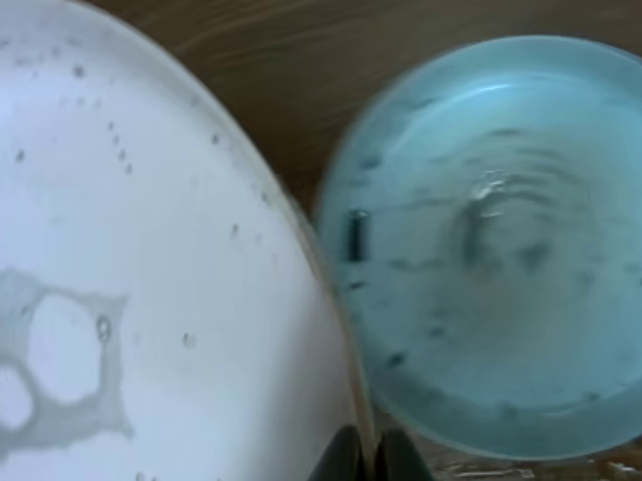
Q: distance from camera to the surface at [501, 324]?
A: roughly 245 mm
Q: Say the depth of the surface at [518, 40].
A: roughly 226 mm
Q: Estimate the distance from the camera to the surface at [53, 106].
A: roughly 129 mm
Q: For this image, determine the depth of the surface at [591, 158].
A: roughly 230 mm
